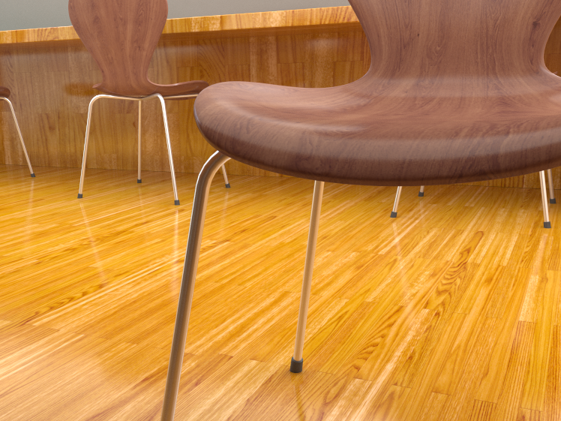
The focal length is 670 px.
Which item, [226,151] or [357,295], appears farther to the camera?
[357,295]

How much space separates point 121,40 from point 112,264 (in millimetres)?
964

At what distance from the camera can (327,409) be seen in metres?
0.82

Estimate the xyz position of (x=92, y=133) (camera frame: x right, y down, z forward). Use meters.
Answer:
(-0.88, -0.36, 3.10)

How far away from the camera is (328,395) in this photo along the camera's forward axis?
860 millimetres

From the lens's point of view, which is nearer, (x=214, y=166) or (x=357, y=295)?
(x=214, y=166)

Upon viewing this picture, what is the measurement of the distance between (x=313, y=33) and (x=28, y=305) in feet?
5.49

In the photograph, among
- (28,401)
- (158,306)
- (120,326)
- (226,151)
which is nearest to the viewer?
(226,151)

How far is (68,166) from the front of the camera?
10.5 feet

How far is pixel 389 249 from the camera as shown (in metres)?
1.58

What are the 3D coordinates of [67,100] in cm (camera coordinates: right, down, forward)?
(-100, -52, 312)

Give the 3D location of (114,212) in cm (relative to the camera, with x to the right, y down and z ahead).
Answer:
(-52, 1, 207)

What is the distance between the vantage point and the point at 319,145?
0.50 m

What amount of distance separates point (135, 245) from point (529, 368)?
1.03m

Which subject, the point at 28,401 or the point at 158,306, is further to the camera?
the point at 158,306

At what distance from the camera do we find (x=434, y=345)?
40.0 inches

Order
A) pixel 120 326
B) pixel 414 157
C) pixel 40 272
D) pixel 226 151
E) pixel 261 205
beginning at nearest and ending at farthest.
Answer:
pixel 414 157, pixel 226 151, pixel 120 326, pixel 40 272, pixel 261 205

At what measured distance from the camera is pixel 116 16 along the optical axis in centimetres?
214

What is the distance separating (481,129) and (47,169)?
2948 mm

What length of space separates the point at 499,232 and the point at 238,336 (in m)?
0.93

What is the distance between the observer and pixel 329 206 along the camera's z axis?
2107mm

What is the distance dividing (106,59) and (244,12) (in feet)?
2.41

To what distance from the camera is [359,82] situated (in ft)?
2.53
